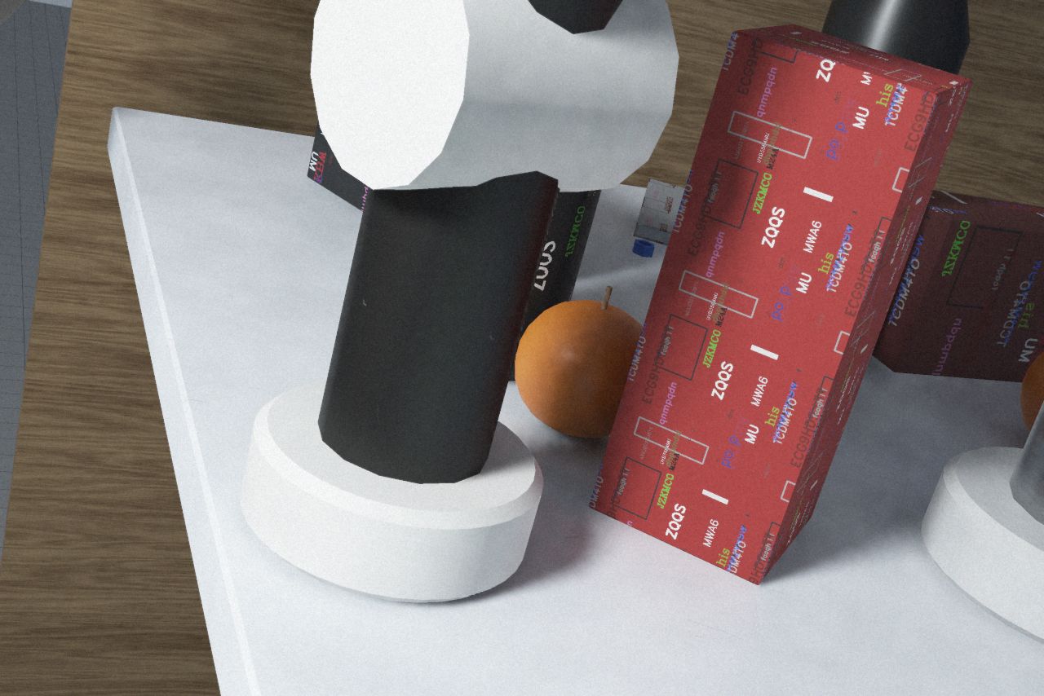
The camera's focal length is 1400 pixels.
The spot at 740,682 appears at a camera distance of 46.5 centimetres.
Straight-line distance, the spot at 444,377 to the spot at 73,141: 88.9 centimetres.
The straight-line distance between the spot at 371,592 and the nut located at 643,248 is 47.3 centimetres.
